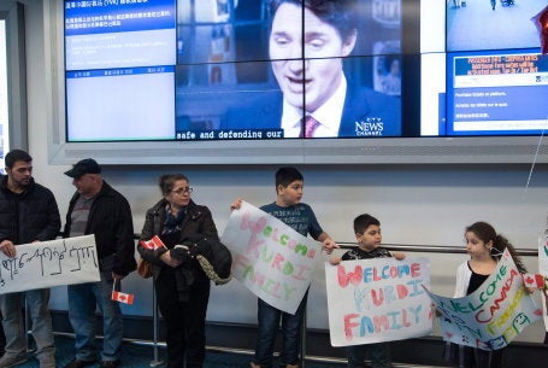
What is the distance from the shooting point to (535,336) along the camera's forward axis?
3.37 metres

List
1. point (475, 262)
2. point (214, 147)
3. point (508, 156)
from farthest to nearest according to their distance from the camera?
point (214, 147)
point (508, 156)
point (475, 262)

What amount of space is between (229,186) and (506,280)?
218cm

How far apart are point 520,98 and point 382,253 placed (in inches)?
52.2

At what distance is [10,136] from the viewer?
178 inches

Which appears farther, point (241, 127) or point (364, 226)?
point (241, 127)

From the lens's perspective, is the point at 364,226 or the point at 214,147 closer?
the point at 364,226

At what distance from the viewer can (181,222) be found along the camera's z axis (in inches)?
129

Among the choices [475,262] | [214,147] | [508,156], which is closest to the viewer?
[475,262]

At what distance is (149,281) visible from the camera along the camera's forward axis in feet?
13.9

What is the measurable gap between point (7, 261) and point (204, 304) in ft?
4.52

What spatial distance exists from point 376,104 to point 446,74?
0.49 metres

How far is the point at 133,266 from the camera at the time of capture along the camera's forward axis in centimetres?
361

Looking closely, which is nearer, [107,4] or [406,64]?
[406,64]

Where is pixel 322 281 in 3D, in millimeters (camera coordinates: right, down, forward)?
(357, 721, 3789)

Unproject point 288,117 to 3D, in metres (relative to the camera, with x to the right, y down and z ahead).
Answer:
(0.10, -0.47, 3.64)

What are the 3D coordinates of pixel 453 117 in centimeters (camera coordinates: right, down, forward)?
(118, -43, 331)

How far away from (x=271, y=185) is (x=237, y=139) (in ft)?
1.42

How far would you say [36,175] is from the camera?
15.1 feet

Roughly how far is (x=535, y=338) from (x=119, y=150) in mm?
3293

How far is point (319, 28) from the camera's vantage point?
11.6 ft

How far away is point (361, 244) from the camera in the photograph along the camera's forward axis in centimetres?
305

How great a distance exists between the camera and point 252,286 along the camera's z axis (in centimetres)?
316
